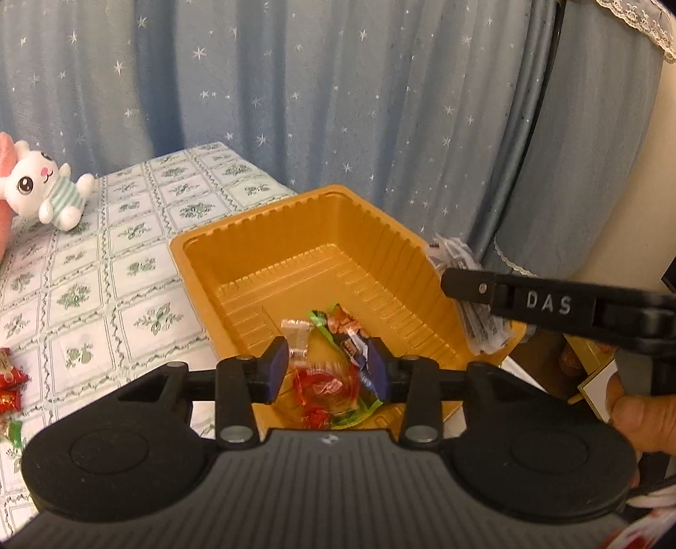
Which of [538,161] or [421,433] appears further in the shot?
[538,161]

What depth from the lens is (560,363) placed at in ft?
3.55

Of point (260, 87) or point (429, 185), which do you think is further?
point (429, 185)

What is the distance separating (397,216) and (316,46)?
0.73 m

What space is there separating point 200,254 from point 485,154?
1.04 m

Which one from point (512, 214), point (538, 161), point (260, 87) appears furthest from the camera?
point (512, 214)

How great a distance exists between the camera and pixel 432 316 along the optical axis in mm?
306

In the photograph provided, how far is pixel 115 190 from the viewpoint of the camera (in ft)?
1.61

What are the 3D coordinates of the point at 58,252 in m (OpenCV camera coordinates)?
(-0.415, -0.022, 0.352)

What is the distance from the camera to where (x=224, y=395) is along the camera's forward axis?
7.6cm

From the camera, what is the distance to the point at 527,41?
69.2 centimetres

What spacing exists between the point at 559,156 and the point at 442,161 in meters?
0.43

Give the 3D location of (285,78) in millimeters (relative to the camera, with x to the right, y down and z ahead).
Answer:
(-109, -470, 683)

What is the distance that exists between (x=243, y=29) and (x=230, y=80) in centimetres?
13.0

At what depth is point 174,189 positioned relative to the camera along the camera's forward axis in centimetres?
49.2

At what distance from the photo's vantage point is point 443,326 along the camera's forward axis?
0.30m

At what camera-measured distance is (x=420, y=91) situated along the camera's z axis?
33.89 inches

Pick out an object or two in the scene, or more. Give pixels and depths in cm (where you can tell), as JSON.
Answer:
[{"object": "desk", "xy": [105, 270], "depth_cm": 33.5}, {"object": "plush bunny", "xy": [42, 186]}, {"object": "orange tray", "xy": [253, 270], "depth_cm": 35.2}]
